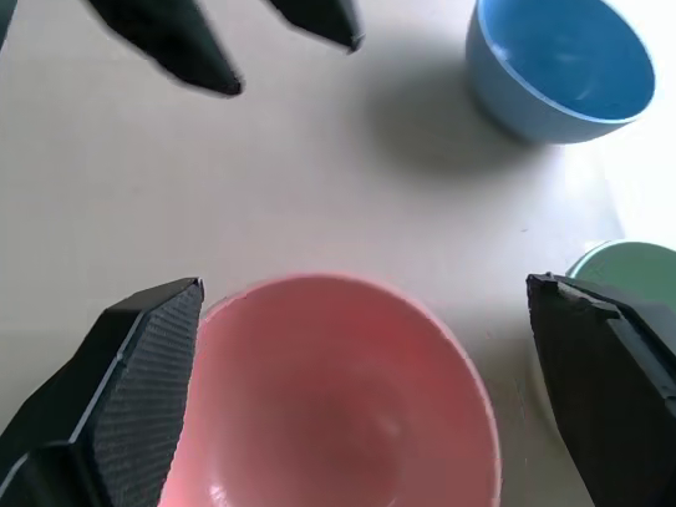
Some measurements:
* **range to pixel x=316, y=481:** 218 mm
* **dist pixel x=674, y=273 to pixel x=262, y=298:** 222 mm
* **measured depth of pixel x=573, y=309:** 84 mm
* **farther from camera (pixel x=559, y=417 vs pixel x=674, y=273):** Pixel x=674, y=273
* **estimated depth of pixel x=138, y=407:** 68 mm
